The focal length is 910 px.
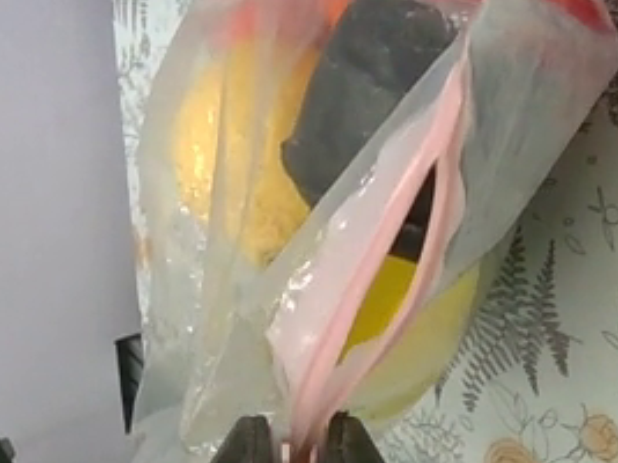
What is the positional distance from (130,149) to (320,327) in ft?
1.995

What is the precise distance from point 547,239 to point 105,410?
0.588 m

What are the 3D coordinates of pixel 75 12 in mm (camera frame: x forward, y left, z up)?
(728, 183, 169)

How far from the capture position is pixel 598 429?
0.313m

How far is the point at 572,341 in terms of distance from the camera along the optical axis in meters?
0.319

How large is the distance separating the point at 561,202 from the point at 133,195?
48.7 cm

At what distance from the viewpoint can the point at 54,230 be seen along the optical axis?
0.759m

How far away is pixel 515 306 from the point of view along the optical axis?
0.343 metres

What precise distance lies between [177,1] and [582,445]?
0.391m

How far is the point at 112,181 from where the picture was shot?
0.773 m

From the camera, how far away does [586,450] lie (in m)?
0.319

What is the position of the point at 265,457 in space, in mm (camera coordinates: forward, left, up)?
(118, 6, -30)

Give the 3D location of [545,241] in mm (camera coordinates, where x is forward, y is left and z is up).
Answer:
(324, -84, -4)

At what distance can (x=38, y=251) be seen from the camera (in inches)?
29.71

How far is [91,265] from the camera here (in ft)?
2.565

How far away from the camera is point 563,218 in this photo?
1.032ft

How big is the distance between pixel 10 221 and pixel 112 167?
9.4cm
